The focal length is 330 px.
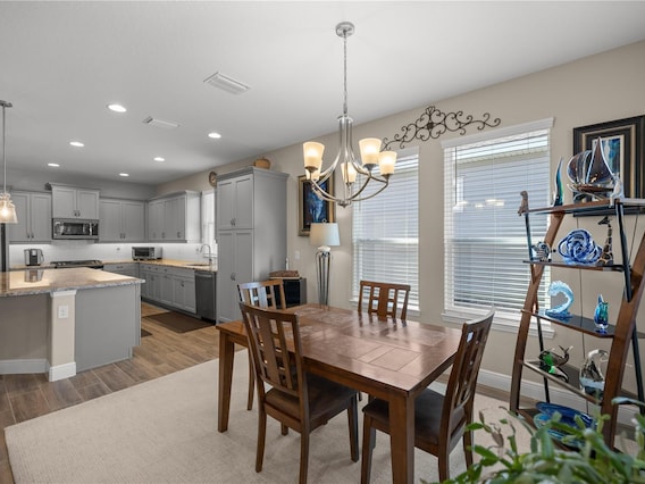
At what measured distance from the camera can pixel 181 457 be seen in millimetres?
2056

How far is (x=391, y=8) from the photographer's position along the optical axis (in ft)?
6.60

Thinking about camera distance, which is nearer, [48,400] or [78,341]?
[48,400]

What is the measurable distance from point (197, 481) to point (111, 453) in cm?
66

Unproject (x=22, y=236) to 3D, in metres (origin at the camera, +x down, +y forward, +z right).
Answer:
(-0.10, 6.09, -5.54)

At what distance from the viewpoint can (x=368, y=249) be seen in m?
3.93

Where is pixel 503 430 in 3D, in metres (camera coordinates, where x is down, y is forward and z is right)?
(1.32, 2.32, 1.27)

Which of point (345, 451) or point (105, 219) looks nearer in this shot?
point (345, 451)

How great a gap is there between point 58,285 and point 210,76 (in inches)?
95.7

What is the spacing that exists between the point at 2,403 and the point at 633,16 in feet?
17.6

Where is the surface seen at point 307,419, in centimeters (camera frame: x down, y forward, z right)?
(92, 171, -8)

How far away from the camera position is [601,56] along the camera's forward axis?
97.8 inches

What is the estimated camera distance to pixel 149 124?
12.7 ft

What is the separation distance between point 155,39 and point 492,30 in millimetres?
2290

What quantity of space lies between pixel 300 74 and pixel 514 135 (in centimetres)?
193

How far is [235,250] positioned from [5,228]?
4153mm

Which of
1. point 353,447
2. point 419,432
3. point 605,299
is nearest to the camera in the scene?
point 419,432

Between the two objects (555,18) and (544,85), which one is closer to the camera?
(555,18)

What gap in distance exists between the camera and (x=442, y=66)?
105 inches

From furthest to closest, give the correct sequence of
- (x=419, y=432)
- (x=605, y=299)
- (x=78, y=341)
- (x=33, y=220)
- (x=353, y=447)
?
(x=33, y=220)
(x=78, y=341)
(x=605, y=299)
(x=353, y=447)
(x=419, y=432)

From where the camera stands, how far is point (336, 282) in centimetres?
419

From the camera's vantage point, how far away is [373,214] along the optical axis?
3879 mm

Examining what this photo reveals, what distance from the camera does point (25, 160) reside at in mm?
5506
